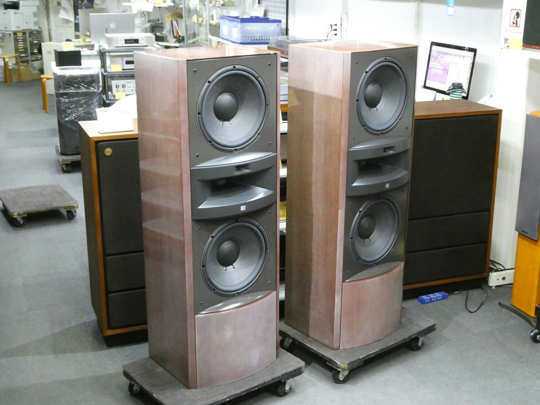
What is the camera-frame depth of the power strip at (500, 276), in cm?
407.7
